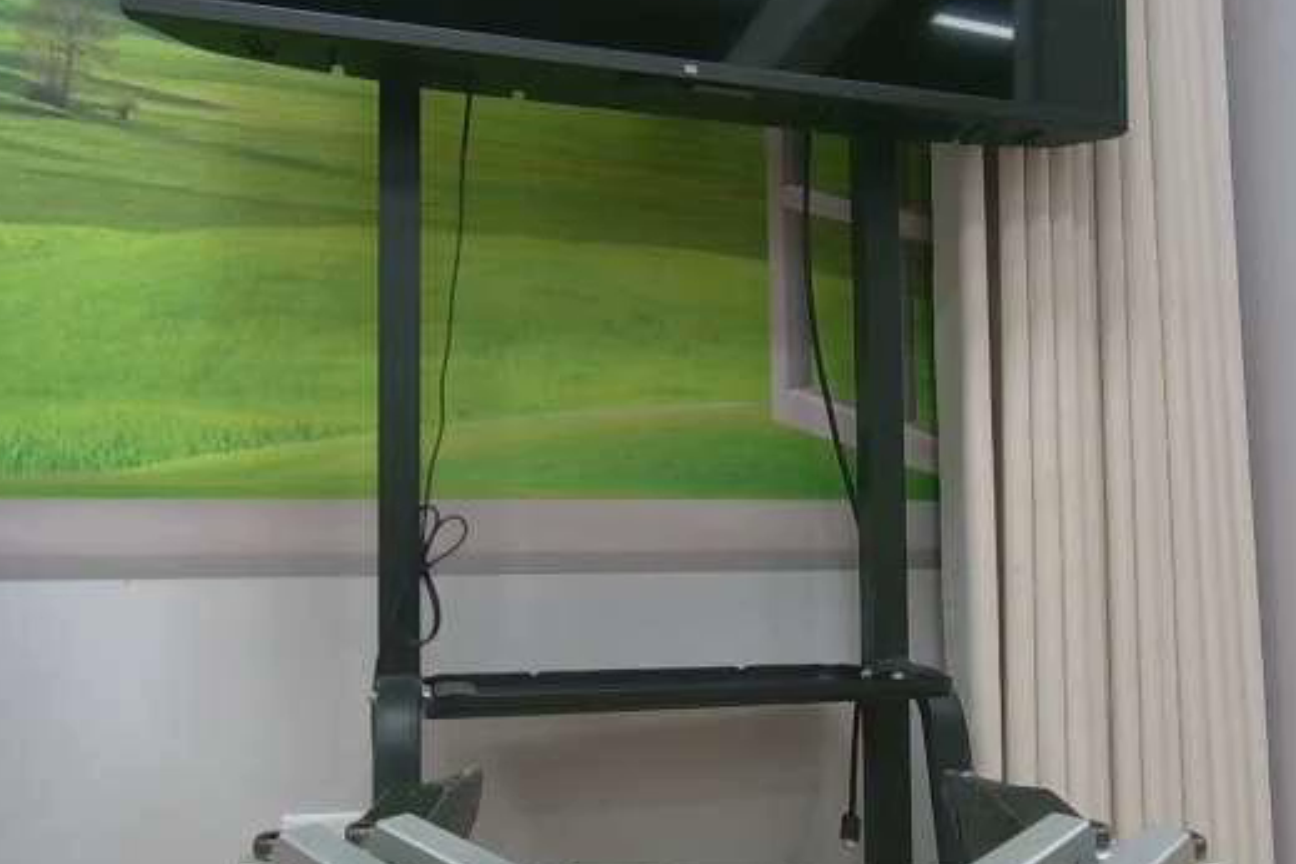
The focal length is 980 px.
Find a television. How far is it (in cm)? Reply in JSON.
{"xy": [915, 48], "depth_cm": 96.5}
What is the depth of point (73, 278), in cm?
101.7
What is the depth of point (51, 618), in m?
1.007
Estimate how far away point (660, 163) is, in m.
1.150
